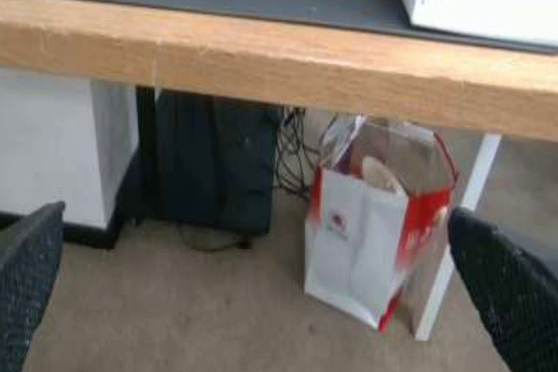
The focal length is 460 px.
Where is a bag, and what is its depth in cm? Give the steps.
Pixel: (383, 184)
Edges: (310, 203), (430, 236)
Size in the image = √((430 - 310)² + (236 - 203)²) = 124 px
Real size ≈ 27.3 cm
Distance from the camera = focal length · real size / size in the image = 460 · 27.3 / 124 = 101.3 cm
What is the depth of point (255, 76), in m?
0.254
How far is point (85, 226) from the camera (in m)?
1.270
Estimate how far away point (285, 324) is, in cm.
114.6
